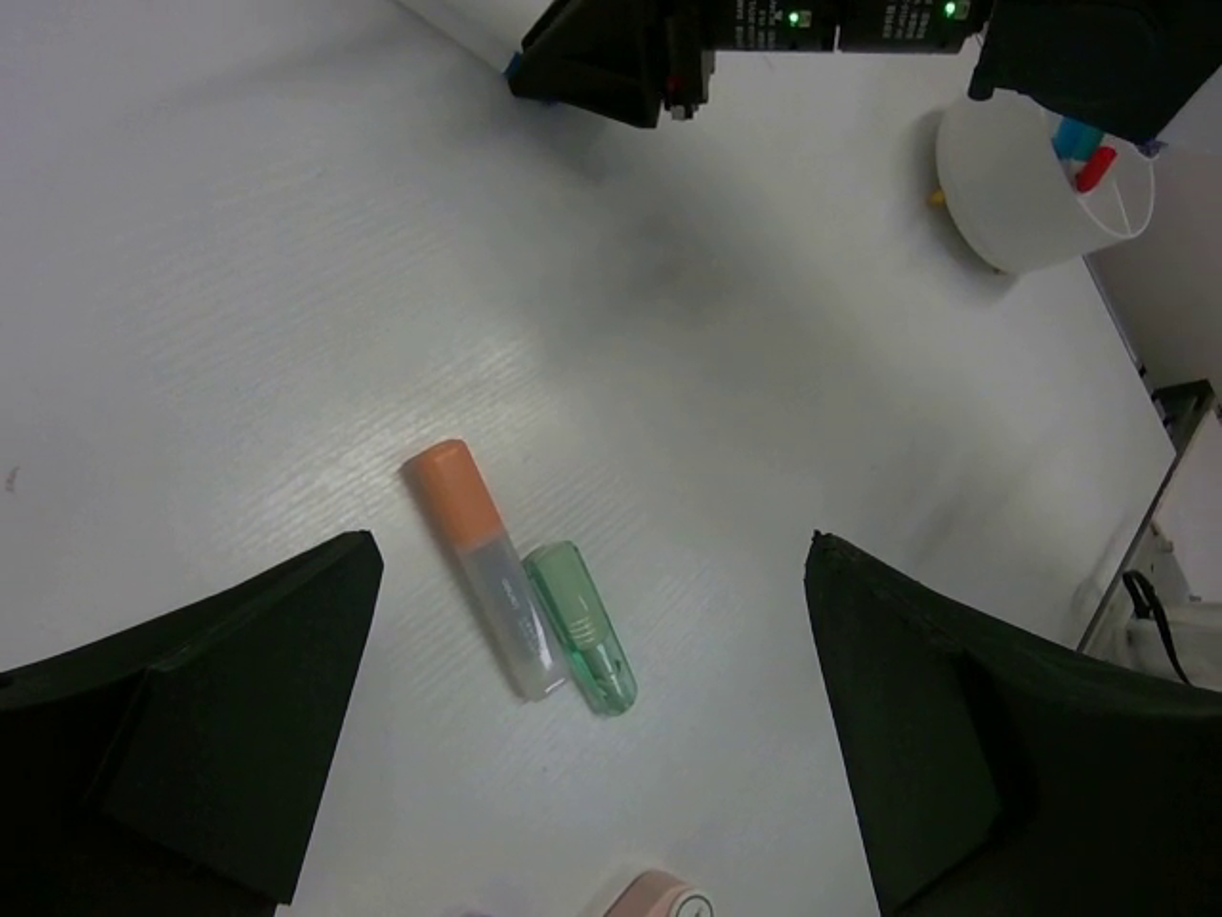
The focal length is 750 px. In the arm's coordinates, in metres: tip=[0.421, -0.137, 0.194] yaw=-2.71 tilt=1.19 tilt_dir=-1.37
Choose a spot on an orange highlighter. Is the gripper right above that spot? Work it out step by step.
Orange highlighter: at (455, 495)
Spot straight below the gripper: (383, 608)
Gap right in the picture ≈ 0.023 m
Gap up in the picture ≈ 0.045 m
Picture right, in the arm's axes = (cos(yaw), sin(yaw)) = (cos(-2.71), sin(-2.71)) = (-0.908, -0.418)
Picture up, in the arm's axes = (-sin(yaw), cos(yaw)) = (0.418, -0.908)
Move = gap right × picture right + gap up × picture up = 0.023 × (-0.908, -0.418) + 0.045 × (0.418, -0.908) = (-0.002, -0.050) m
Goal = tip + move = (0.421, -0.137) + (-0.002, -0.050) = (0.419, -0.187) m
Length of the move = √((-0.002)² + (-0.050)²) = 0.050 m
Lined up (within 0.02 m)? 0.050 ≥ 0.02, so no
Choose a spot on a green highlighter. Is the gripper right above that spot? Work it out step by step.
Green highlighter: at (558, 572)
Spot straight below the gripper: (383, 608)
Gap right in the picture ≈ 0.074 m
Gap up in the picture ≈ 0.017 m
Picture right, in the arm's axes = (cos(yaw), sin(yaw)) = (cos(-2.71), sin(-2.71)) = (-0.908, -0.418)
Picture up, in the arm's axes = (-sin(yaw), cos(yaw)) = (0.418, -0.908)
Move = gap right × picture right + gap up × picture up = 0.074 × (-0.908, -0.418) + 0.017 × (0.418, -0.908) = (-0.060, -0.046) m
Goal = tip + move = (0.421, -0.137) + (-0.060, -0.046) = (0.361, -0.183) m
Length of the move = √((-0.060)² + (-0.046)²) = 0.076 m
Lined up (within 0.02 m)? 0.076 ≥ 0.02, so no
